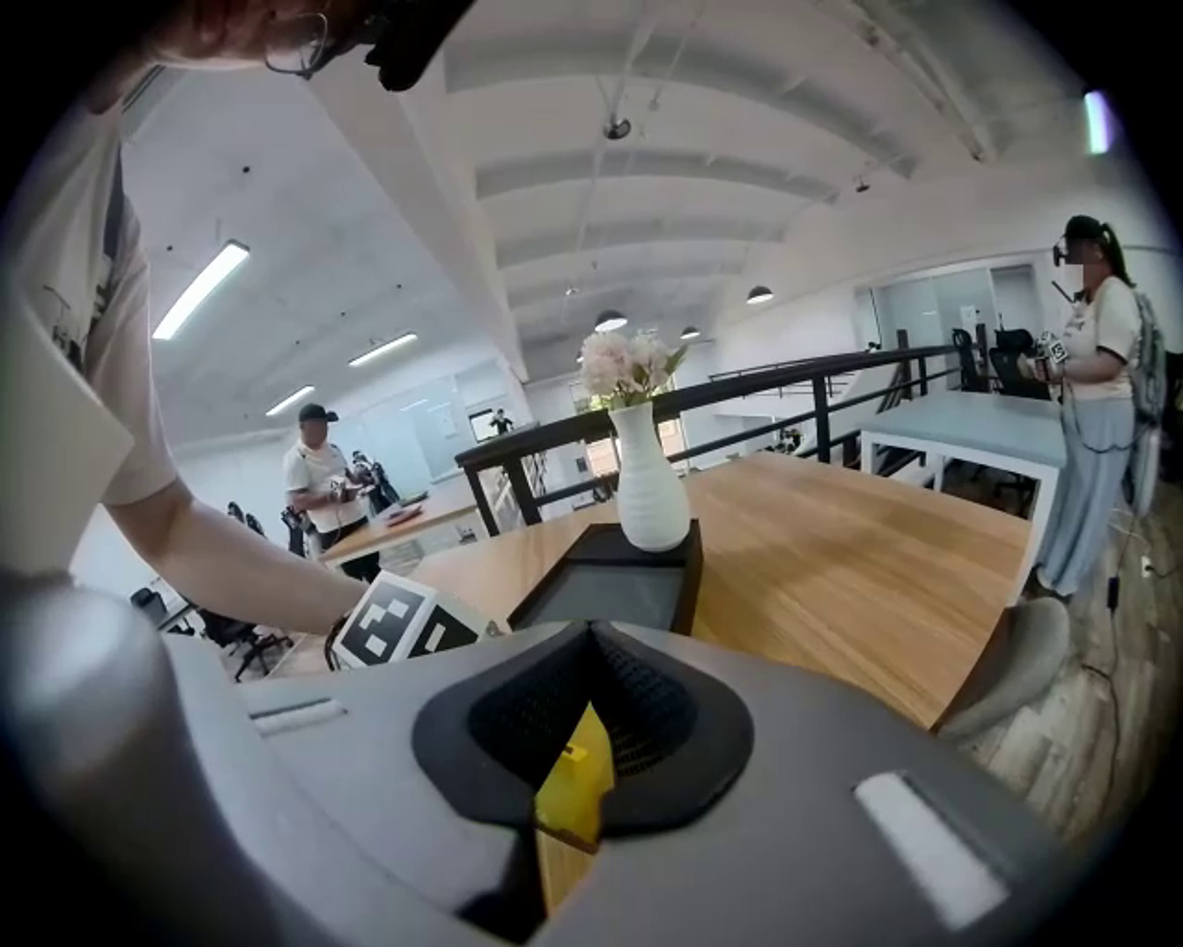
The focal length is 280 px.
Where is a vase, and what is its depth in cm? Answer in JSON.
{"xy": [651, 498], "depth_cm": 35.9}
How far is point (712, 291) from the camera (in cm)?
618.7
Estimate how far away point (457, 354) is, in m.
4.76
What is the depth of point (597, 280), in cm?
483.2
